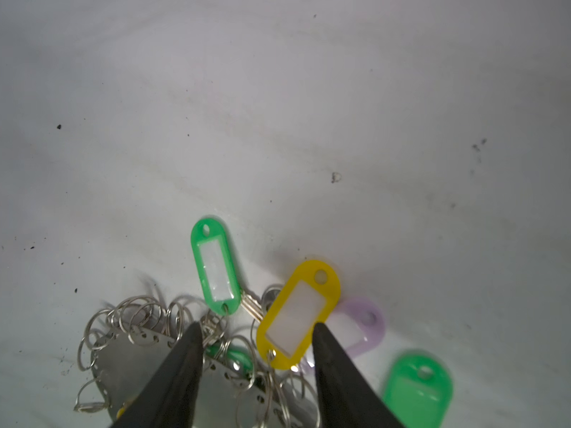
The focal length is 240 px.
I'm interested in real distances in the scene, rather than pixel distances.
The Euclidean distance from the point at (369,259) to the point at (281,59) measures 4 inches.
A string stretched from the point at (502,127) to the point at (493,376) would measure 3 inches.
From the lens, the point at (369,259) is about 4 inches away.
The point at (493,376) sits 4 inches from the camera.
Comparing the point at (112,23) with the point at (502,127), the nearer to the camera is the point at (502,127).
